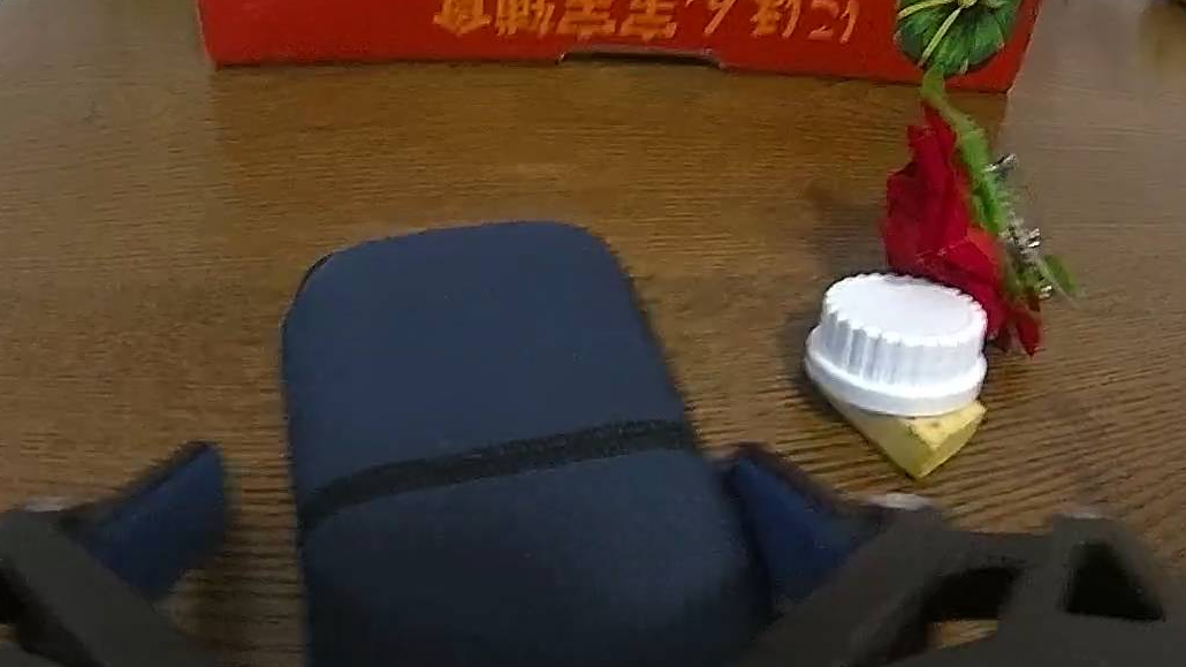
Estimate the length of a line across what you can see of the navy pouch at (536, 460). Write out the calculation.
Actual size ≈ 6.9 cm
Edges: (291, 485), (700, 444)
Apparent size = √((700 - 291)² + (485 - 444)²) = 411 px
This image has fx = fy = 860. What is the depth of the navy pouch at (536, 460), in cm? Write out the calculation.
Depth = focal length × actual size / apparent size = 860 × 6.9 / 411 = 14.4 cm
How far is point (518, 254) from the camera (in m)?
0.18
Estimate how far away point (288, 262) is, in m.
0.22
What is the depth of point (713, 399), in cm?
18.1
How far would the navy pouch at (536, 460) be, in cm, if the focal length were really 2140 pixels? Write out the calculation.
Depth = focal length × actual size / apparent size = 2140 × 6.9 / 411 = 35.9 cm
